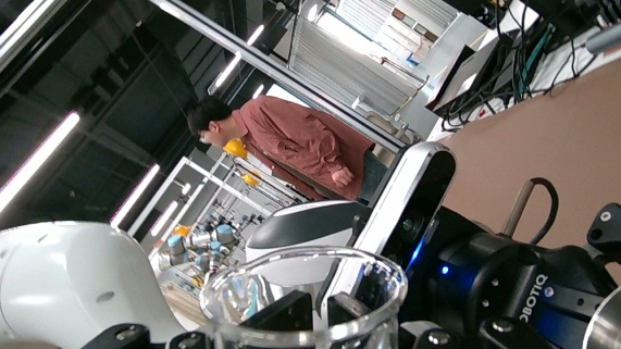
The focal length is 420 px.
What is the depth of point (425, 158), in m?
0.201
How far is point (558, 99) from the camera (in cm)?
66.1
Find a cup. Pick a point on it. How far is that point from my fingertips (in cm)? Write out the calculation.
Where the fingertips would meet: at (322, 297), depth ~ 16.4 cm
Cup: at (302, 316), depth ~ 13.4 cm
Ahead = object depth - fingertip depth = 13.4 - 16.4 = -3.0 cm
Right of the fingertips ~ -0.4 cm
Down from the fingertips ~ -0.5 cm
Straight-line distance = sqrt(ahead**2 + right**2 + down**2) = sqrt((-3.0)**2 + (-0.4)**2 + (-0.5)**2) = 3.1 cm
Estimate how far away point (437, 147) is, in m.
0.202
